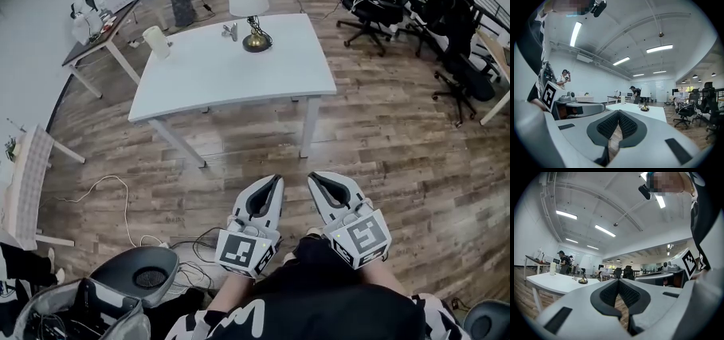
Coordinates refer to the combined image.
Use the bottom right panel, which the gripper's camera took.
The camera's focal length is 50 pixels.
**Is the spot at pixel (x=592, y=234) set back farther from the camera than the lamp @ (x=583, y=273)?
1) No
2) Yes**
2) Yes

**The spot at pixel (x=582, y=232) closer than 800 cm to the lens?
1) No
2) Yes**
2) Yes

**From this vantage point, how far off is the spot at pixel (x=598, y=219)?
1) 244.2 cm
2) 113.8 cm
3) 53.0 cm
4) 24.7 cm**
1) 244.2 cm

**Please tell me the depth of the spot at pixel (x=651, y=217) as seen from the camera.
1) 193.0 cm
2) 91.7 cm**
1) 193.0 cm

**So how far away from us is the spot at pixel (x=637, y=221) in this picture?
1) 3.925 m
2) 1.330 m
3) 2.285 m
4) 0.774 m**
3) 2.285 m

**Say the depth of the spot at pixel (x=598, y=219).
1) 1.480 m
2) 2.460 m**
2) 2.460 m

